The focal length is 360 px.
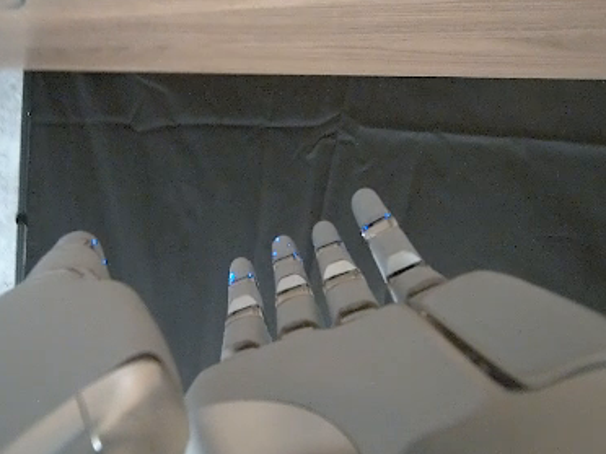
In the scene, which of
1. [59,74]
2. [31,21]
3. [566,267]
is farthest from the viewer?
[59,74]

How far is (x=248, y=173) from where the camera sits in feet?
1.77

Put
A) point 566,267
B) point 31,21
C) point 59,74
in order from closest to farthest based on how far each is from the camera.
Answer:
point 566,267, point 31,21, point 59,74

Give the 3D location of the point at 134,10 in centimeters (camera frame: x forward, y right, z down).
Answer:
(42.3, -20.5, -23.9)

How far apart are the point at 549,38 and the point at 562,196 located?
0.14 metres

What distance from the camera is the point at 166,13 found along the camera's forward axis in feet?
1.39

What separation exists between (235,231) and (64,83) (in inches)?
20.38

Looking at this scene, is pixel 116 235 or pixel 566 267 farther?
pixel 116 235

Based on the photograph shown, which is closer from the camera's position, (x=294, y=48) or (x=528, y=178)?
(x=528, y=178)

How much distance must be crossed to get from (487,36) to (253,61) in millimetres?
281

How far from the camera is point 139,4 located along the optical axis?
0.41 metres

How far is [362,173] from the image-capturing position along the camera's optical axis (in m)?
0.48

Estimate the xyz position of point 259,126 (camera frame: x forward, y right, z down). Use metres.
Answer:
(0.541, -0.068, -0.137)

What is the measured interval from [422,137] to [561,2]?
6.06 inches

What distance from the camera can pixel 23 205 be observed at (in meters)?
0.77

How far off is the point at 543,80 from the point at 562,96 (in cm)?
2.6

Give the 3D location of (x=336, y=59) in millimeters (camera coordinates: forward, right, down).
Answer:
(488, 38, -196)

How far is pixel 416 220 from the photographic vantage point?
451 millimetres

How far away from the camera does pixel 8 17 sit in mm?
464

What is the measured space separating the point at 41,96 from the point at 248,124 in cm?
54.8

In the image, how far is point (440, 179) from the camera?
17.70 inches

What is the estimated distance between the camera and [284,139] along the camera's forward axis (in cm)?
52.5

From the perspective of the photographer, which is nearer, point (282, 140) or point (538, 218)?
point (538, 218)
